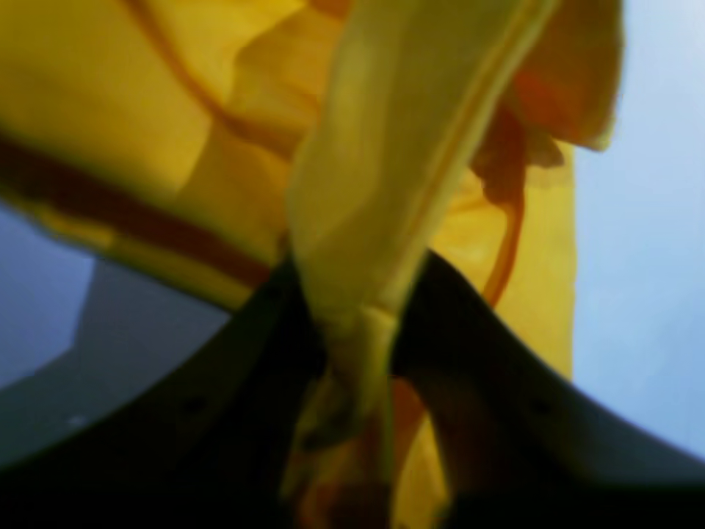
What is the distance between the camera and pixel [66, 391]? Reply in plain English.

11.0 cm or so.

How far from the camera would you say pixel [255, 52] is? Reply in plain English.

I'd say 13.3 cm.

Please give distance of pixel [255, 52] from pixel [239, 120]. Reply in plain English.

Around 2.4 cm.

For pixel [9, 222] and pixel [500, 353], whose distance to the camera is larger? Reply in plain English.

I think pixel [9, 222].

